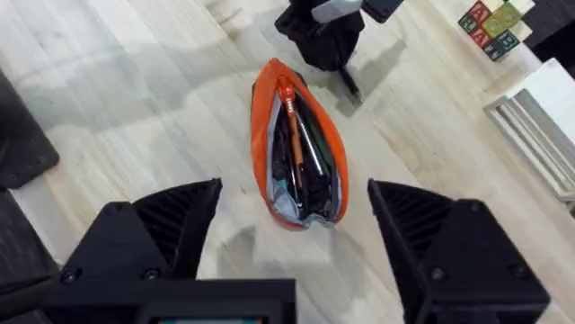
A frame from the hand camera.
**Give the depth of the orange pen at x=296, y=142 relative to the camera. [cm] Digits only.**
43.2

**Between the orange pen at x=296, y=142 and pixel x=157, y=30, how far is it, in cm? Digits only.**
27.8

**Guess how far pixel x=394, y=18 is from the lens. [cm] Digits only.**
54.3

**Checking: how far is pixel x=157, y=30 from my camera right now, in cm? Digits only.**
49.4

**What's the camera's distance to pixel x=266, y=163, in cm? Digits only.**
38.9

